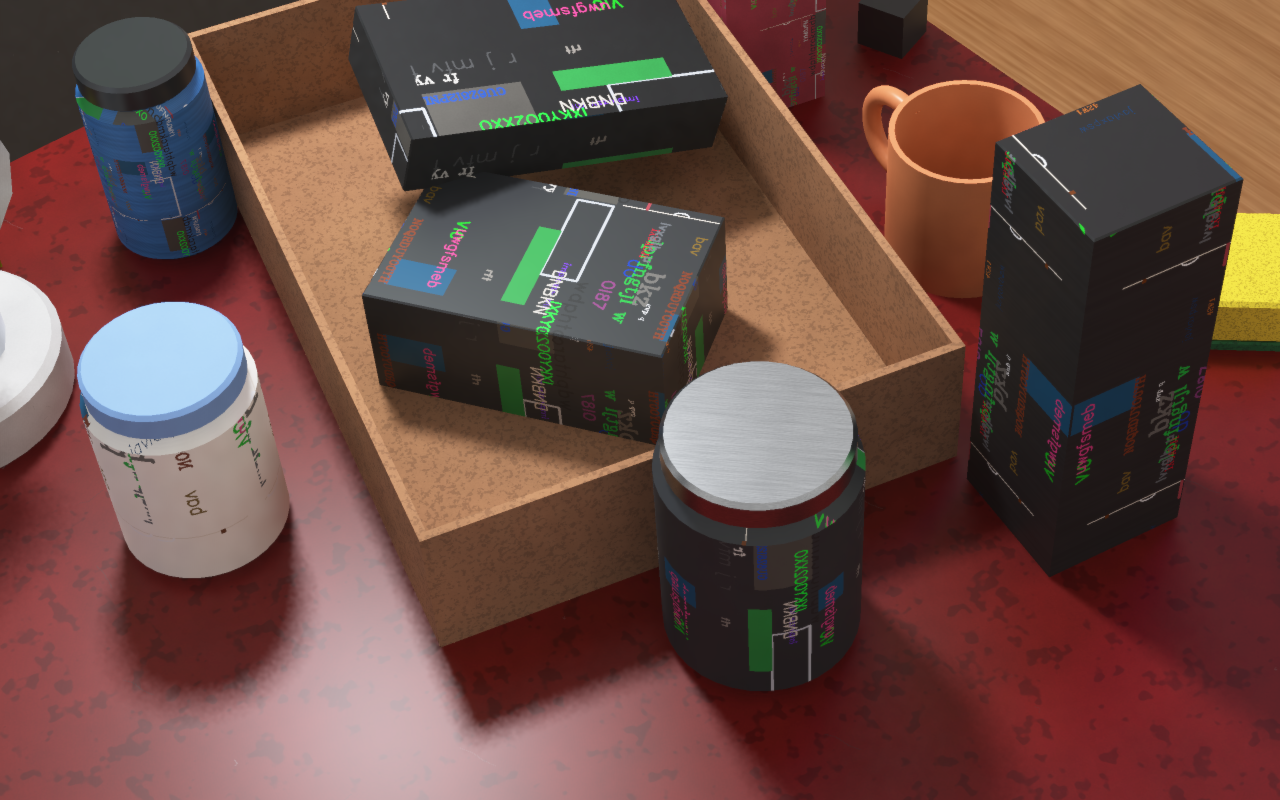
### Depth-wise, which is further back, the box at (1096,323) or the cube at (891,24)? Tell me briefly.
It's the cube.

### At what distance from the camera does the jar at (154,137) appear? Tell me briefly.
The depth is 111.4 centimeters.

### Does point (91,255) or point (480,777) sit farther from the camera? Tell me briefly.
Point (91,255), it's more distant.

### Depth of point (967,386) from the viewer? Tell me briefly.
Somewhere near 109.2 centimeters.

